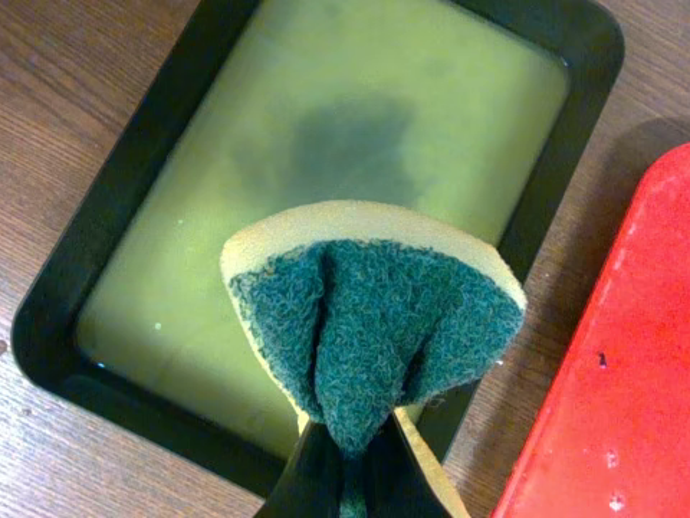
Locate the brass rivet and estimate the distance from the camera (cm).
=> not in view
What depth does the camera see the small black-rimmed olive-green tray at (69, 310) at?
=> approximately 21.9 centimeters
